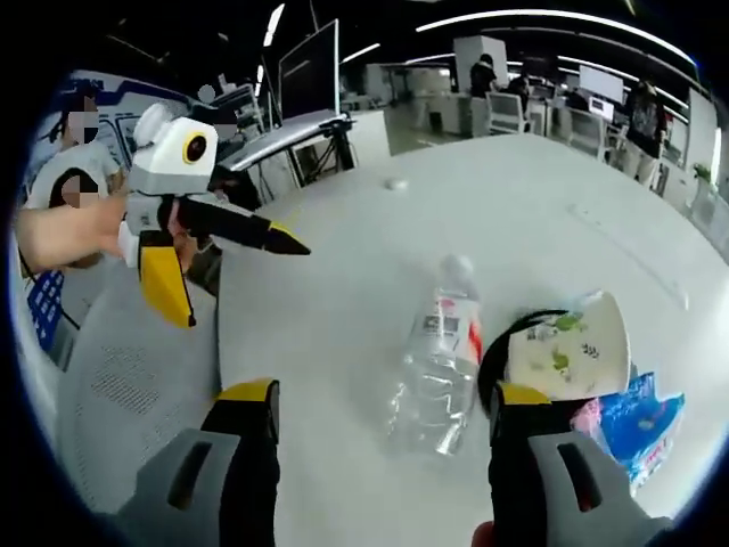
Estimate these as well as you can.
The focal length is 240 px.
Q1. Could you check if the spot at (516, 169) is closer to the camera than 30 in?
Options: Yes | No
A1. Yes

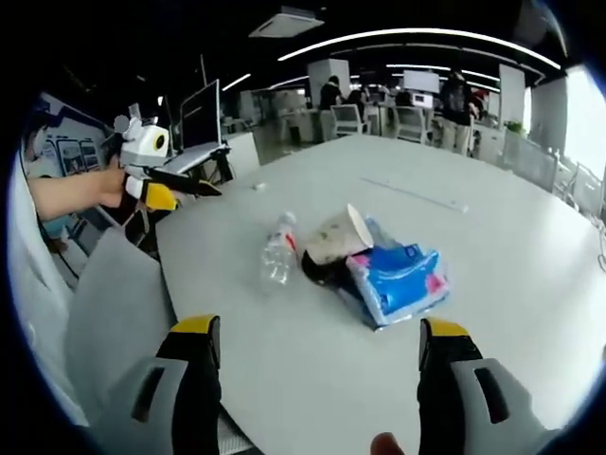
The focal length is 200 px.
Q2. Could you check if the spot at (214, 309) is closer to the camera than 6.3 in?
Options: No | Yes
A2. No

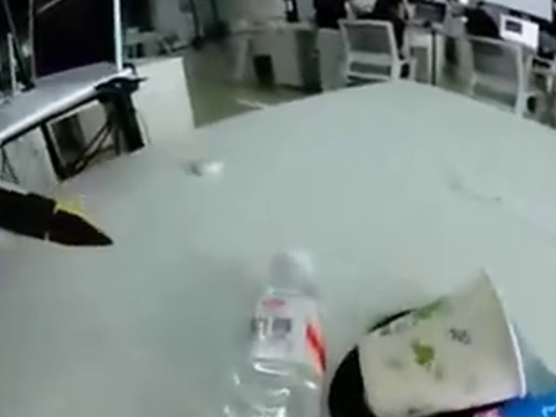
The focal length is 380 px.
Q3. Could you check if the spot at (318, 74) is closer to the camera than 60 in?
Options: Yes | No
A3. No

